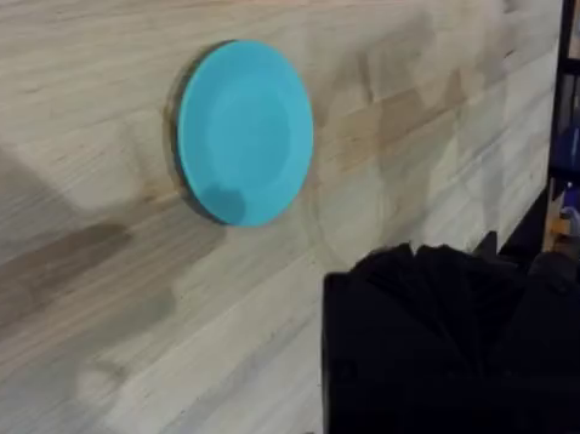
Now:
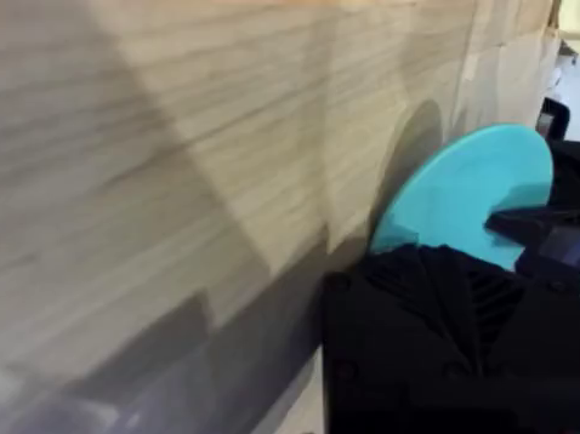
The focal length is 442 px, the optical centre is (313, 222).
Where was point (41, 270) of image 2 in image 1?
out of view
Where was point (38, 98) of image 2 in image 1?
out of view
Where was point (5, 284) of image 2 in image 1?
out of view
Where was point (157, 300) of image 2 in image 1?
out of view
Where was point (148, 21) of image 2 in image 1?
out of view
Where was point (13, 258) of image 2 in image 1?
out of view
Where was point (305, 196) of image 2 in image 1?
[44, 85]
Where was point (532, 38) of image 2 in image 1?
out of view
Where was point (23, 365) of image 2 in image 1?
out of view
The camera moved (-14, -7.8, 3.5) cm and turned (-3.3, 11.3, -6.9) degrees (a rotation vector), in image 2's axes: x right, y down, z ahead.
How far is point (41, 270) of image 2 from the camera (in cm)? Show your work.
In image 1: out of view, so can't triangulate
Depth by eye ≈ 6.3 cm
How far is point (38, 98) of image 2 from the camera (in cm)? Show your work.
In image 1: out of view, so can't triangulate
Depth by eye ≈ 5.6 cm
